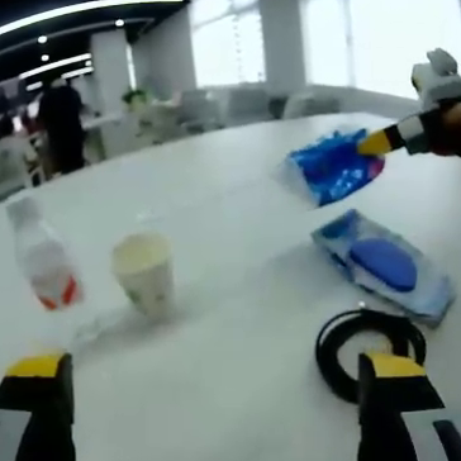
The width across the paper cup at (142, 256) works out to 55 mm.
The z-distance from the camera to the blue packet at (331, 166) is 286 mm.
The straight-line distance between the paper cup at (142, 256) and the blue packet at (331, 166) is 238 mm.
